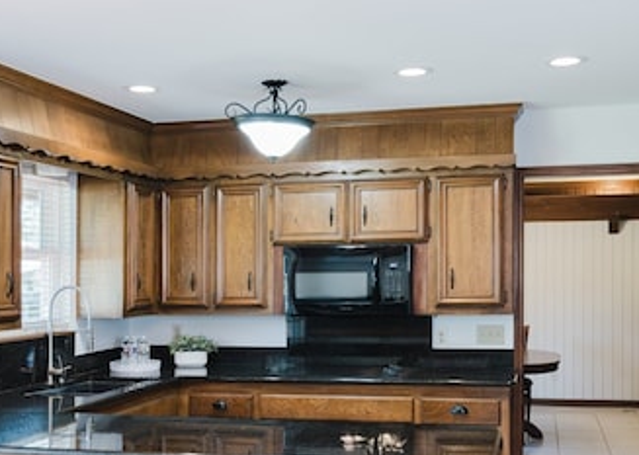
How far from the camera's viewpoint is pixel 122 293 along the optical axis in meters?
4.76

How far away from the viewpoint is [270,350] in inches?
212

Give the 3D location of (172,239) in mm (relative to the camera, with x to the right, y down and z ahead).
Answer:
(-895, 73, 5202)

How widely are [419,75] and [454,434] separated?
178 centimetres

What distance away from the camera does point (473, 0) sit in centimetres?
293

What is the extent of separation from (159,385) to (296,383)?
0.73 meters

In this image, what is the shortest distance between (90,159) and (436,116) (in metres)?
1.90

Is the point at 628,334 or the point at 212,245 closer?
the point at 212,245

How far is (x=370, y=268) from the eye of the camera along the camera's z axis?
16.3ft

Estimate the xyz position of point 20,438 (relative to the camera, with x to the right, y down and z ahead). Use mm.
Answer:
(-1027, 724, 2896)

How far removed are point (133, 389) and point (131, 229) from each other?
1.03m

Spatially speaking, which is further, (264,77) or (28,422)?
(264,77)

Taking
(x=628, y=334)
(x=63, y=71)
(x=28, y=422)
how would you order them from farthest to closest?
1. (x=628, y=334)
2. (x=63, y=71)
3. (x=28, y=422)

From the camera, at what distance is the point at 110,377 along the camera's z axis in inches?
189

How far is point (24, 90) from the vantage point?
3956 mm

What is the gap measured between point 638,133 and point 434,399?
6.18 feet

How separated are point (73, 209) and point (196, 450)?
2.52 meters

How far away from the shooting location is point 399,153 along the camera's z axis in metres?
4.89

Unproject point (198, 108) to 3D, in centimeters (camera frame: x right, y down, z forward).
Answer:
(-67, -66, 476)

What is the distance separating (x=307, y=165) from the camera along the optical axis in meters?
4.93

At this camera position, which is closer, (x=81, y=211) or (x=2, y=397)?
(x=2, y=397)

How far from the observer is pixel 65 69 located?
381 cm

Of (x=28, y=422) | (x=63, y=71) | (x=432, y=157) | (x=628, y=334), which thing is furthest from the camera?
(x=628, y=334)
